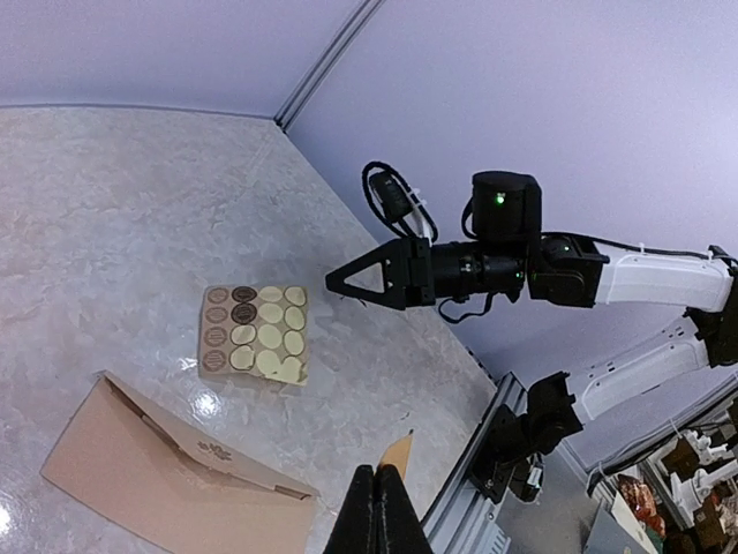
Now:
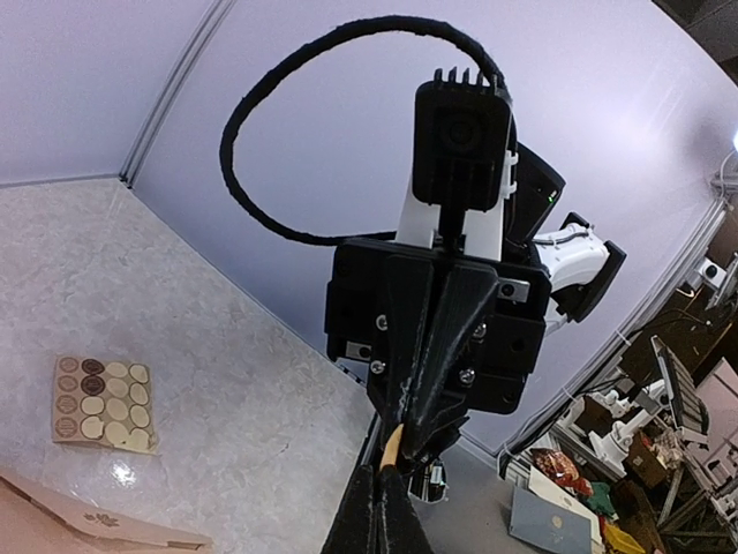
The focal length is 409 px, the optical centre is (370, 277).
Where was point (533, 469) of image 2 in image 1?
[618, 494]
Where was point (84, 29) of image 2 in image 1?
out of view
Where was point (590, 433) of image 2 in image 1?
[673, 474]
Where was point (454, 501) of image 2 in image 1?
[544, 507]
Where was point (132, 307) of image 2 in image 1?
[278, 247]
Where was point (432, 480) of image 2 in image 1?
[530, 481]
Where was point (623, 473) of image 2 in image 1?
[691, 524]
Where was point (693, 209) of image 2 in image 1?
out of view
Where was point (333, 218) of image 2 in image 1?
hidden
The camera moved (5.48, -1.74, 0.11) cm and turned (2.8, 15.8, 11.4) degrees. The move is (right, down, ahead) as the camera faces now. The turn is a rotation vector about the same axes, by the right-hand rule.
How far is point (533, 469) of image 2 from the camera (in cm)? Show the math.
Match in image 1: (618, 494)
Lens distortion: too large to triangulate
Estimated depth ≈ 76.5 cm
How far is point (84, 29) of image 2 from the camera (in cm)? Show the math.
Match in image 1: out of view, so can't triangulate
Estimated depth ≈ 44.5 cm
